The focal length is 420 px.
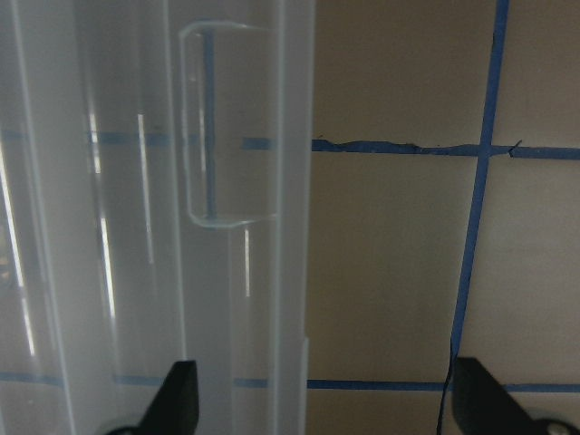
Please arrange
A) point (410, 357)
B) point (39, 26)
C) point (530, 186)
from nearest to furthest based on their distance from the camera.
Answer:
point (39, 26) → point (530, 186) → point (410, 357)

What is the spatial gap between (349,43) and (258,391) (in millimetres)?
339

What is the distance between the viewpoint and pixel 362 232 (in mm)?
382

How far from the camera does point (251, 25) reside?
33.6 centimetres

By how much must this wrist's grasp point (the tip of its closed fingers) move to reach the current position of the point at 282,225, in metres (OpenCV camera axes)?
(-0.023, -0.051, 0.219)

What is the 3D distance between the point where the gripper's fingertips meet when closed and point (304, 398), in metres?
0.294

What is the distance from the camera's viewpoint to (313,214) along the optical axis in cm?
37.7

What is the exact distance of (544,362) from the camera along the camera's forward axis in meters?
0.417

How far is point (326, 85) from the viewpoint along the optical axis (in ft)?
1.143

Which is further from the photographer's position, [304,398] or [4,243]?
[304,398]

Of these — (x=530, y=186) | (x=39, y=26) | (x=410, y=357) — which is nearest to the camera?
(x=39, y=26)

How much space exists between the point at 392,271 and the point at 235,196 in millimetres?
162

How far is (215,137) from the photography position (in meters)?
0.358

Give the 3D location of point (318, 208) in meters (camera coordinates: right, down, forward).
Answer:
(0.021, -0.005, 0.376)

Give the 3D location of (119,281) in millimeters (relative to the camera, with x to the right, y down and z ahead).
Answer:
(-165, 62, 391)

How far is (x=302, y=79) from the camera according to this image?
0.347 meters

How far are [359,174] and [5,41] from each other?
310 millimetres

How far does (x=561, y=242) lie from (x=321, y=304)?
23.0 cm

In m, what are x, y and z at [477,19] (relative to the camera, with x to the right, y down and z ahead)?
(0.146, -0.157, 0.336)

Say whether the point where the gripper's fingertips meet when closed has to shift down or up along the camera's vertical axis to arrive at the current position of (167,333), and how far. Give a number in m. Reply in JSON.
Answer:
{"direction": "down", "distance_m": 0.054}

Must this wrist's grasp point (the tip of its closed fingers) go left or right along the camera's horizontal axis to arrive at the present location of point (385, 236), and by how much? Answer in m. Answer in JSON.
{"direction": "right", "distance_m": 0.072}

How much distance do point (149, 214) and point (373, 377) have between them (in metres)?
0.270

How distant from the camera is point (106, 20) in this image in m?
0.333

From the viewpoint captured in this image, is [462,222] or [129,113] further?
[462,222]

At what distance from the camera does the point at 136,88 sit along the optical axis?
1.140ft

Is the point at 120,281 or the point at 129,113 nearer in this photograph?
the point at 129,113

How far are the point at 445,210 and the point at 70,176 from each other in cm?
33.3
